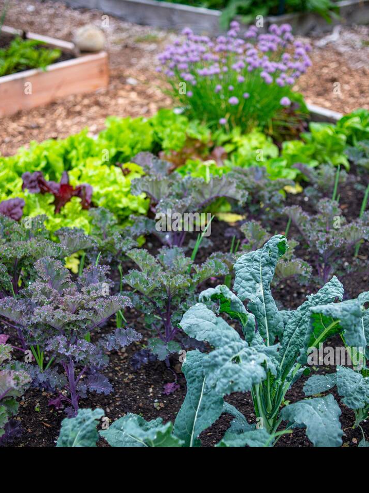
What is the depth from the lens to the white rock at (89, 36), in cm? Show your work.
Edge pixels: (72, 39), (106, 39)
Actual span across the line of sight ~ 30.9 cm
Span in the image = 106 - 72 = 34 px
Focal length ~ 570 px
Distance from the camera = focal length * actual span / span in the image = 570 * 30.9 / 34 = 518.0 cm
